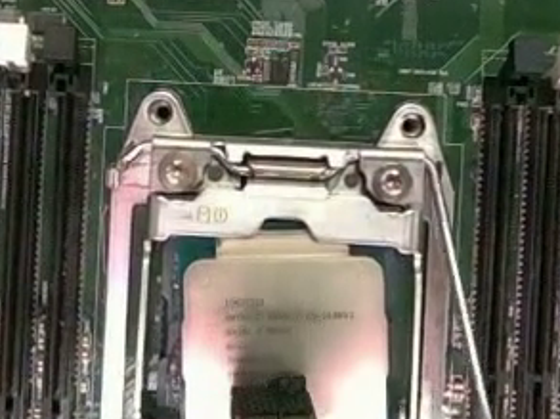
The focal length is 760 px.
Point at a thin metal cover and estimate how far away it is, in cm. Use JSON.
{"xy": [302, 314], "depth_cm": 16.0}
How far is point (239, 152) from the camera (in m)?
0.164
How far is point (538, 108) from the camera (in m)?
0.163
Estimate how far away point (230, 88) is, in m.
0.169
